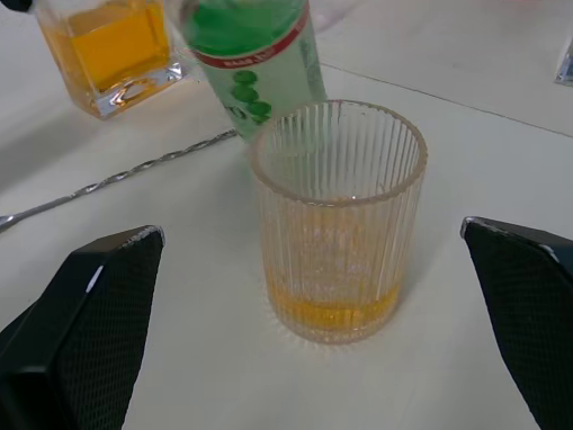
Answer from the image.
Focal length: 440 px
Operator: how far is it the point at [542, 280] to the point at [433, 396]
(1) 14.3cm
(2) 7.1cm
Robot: (1)
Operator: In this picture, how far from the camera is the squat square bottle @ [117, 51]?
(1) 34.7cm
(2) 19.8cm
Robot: (1)
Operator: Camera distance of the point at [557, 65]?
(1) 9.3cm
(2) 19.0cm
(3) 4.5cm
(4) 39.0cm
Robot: (4)
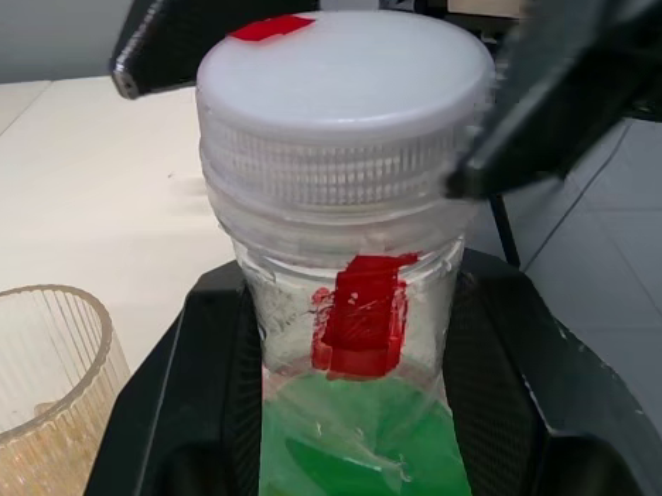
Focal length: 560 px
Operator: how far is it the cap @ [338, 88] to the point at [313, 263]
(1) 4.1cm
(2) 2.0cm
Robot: (2)
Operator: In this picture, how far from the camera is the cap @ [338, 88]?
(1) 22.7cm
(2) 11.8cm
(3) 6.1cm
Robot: (3)
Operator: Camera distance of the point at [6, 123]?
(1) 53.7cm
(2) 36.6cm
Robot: (1)
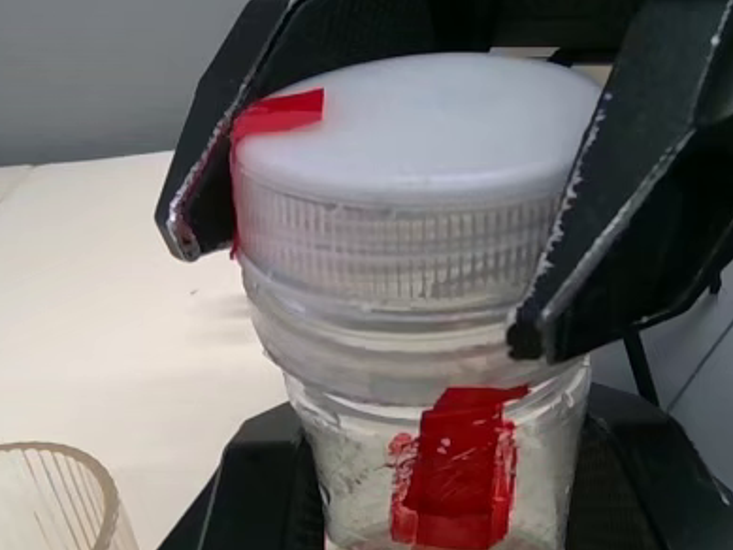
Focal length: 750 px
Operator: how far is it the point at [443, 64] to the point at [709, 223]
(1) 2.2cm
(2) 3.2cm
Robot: (2)
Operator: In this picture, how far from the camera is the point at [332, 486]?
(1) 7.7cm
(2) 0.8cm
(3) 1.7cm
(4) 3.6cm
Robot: (1)
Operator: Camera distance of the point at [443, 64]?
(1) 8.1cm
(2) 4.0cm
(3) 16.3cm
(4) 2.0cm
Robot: (1)
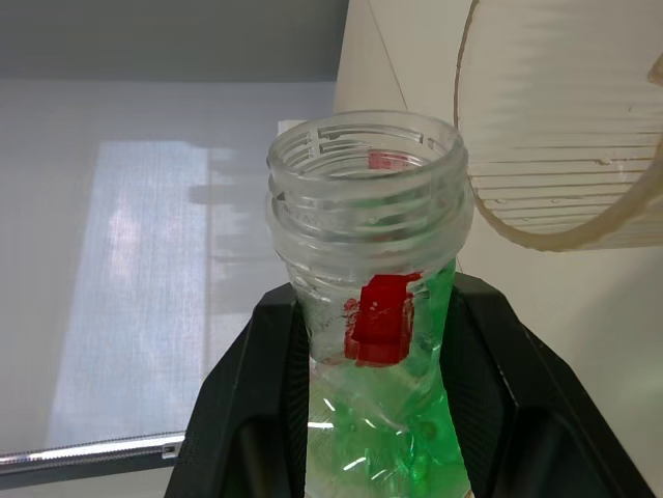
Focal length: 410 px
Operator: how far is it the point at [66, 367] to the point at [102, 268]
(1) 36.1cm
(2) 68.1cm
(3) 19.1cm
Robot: (3)
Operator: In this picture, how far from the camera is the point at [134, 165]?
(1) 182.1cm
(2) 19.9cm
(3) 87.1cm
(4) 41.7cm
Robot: (3)
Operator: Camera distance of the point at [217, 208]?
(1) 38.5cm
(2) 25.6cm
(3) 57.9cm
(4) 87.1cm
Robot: (4)
